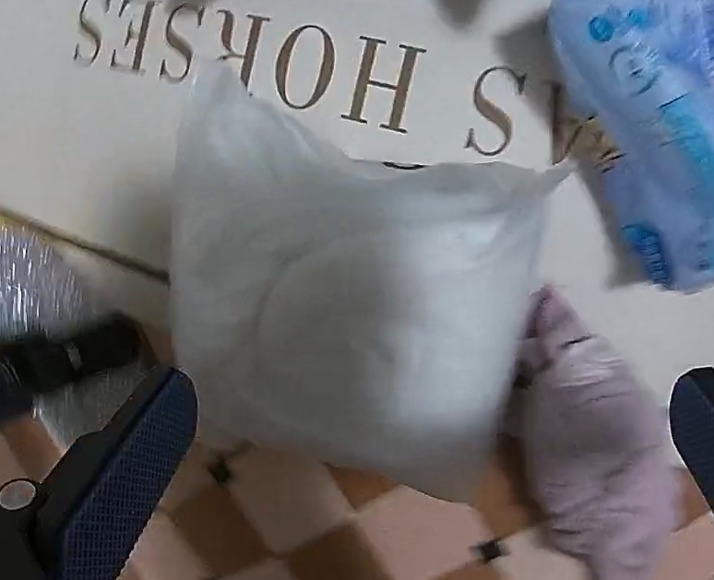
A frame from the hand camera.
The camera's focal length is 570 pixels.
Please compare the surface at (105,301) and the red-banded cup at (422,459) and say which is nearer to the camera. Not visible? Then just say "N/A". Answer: N/A
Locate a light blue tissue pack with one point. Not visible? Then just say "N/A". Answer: (696,126)
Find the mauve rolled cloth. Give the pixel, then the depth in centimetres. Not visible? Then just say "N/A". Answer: (589,458), 17.1 cm
